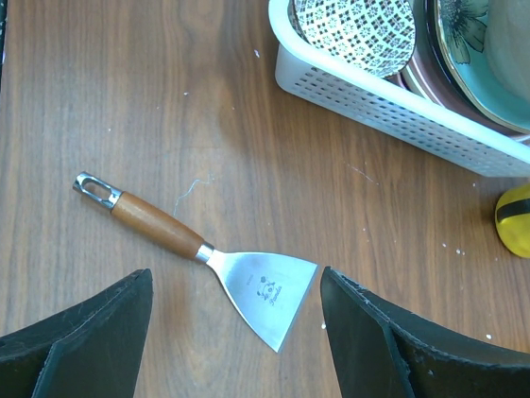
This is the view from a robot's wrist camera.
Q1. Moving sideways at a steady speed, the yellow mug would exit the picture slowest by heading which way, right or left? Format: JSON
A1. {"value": "left"}

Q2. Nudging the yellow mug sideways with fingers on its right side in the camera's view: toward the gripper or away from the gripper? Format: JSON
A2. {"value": "toward the gripper"}

